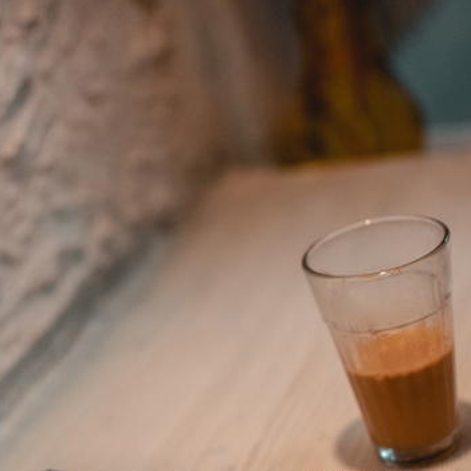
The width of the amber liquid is 6 cm.
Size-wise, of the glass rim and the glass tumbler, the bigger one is the glass tumbler.
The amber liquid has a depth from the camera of 74 cm.
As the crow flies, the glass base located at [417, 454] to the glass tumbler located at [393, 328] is 6 cm.
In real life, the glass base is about 3 cm long.
